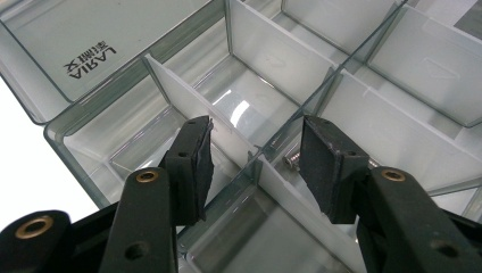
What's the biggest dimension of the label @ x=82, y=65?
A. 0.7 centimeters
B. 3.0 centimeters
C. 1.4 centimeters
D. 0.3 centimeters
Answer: B
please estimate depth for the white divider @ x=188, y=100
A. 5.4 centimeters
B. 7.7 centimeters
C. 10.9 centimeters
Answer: C
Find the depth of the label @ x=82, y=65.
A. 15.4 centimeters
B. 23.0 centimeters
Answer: A
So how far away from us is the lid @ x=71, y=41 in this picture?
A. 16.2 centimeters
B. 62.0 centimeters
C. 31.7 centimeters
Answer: A
